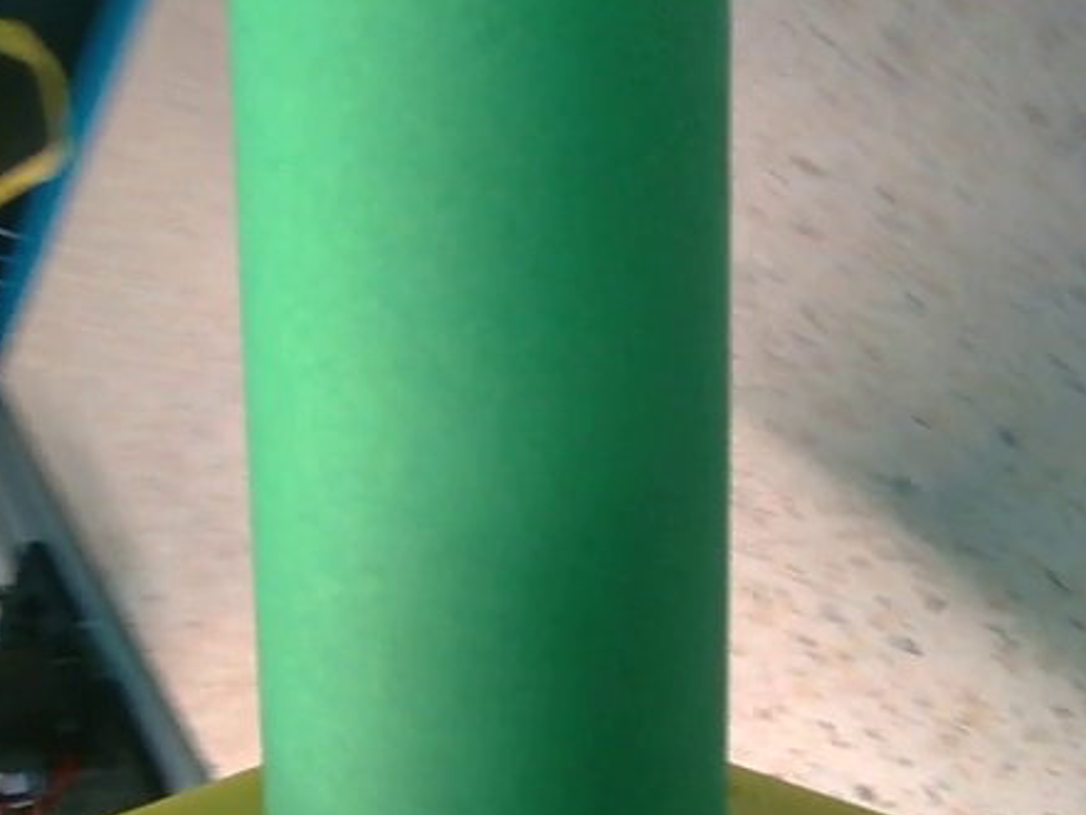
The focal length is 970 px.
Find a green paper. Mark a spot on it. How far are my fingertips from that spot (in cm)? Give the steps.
Where the fingertips would meet: pixel (494, 781), depth: about 9.3 cm
Green paper: pixel (480, 6), depth: about 4.8 cm
Forward = object depth - fingertip depth = 4.8 - 9.3 = -4.5 cm
Right of the fingertips: about -0.1 cm
Down from the fingertips: about -5.6 cm
Straight-line distance = sqrt(forward^2 + right^2 + down^2) = sqrt((-4.5)^2 + (-0.1)^2 + (-5.6)^2) = 7.2 cm
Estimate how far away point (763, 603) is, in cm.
25.4
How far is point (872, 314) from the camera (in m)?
0.246
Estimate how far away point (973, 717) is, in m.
0.217
